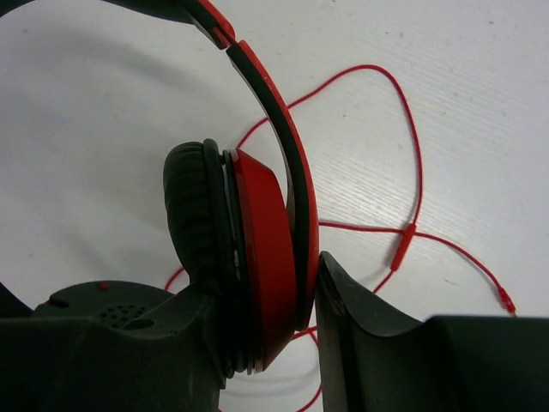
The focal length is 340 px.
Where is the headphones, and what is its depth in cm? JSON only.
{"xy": [246, 246], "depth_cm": 10.1}
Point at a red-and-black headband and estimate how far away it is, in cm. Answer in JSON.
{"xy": [199, 12], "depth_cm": 11.0}
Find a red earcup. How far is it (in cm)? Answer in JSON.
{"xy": [268, 236], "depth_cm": 10.3}
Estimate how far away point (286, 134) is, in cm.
11.4
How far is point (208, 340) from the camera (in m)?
0.08
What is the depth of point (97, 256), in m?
0.29
